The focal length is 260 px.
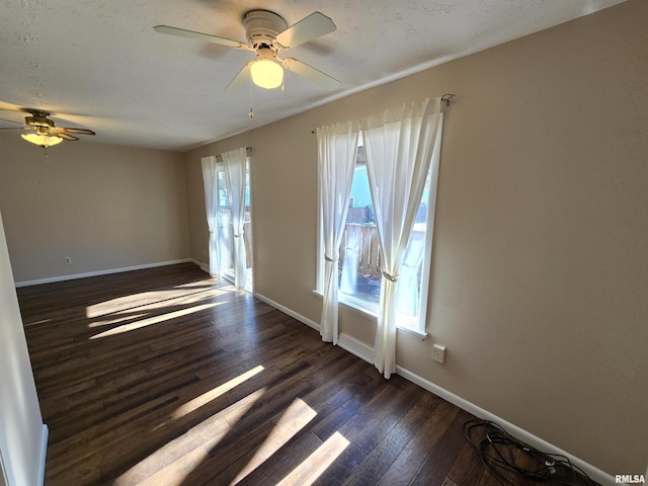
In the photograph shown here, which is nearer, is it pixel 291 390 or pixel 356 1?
pixel 356 1

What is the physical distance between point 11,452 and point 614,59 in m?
3.17

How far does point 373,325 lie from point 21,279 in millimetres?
5754

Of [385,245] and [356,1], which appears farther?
[385,245]

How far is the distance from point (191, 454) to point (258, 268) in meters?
2.51

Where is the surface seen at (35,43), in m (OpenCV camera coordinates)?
(-1.72, -1.20, 1.56)

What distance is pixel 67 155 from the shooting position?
4449mm

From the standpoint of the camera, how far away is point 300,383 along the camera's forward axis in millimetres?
2203

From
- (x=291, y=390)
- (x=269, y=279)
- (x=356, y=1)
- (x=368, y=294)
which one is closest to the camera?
(x=356, y=1)

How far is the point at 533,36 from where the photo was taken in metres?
1.48

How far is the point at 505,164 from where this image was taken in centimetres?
162

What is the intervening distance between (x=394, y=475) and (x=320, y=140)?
8.71ft

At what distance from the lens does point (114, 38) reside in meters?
1.53

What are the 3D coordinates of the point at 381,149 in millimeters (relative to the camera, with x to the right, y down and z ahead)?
(475, -778, 2174)

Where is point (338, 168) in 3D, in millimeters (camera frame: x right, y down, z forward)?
(143, -723, 2541)

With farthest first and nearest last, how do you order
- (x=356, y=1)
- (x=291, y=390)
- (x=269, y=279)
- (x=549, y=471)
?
(x=269, y=279)
(x=291, y=390)
(x=549, y=471)
(x=356, y=1)

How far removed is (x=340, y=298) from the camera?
9.16ft

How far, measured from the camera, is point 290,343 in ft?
9.13

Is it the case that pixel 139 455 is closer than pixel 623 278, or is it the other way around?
pixel 623 278

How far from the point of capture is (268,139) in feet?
11.1

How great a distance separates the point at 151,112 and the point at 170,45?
65.5 inches

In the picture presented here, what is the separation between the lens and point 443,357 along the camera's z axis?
2008 mm

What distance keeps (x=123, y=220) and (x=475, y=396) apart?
6.22m
